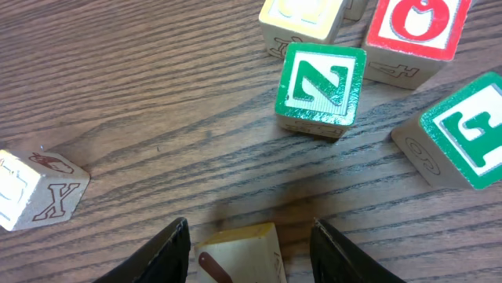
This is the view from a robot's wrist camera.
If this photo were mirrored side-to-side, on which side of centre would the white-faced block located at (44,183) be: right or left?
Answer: right
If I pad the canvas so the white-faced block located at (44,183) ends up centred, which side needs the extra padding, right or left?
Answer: left
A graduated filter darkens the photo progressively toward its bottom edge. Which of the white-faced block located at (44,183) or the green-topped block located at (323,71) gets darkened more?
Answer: the white-faced block
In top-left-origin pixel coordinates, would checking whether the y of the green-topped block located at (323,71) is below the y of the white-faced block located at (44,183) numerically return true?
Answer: yes
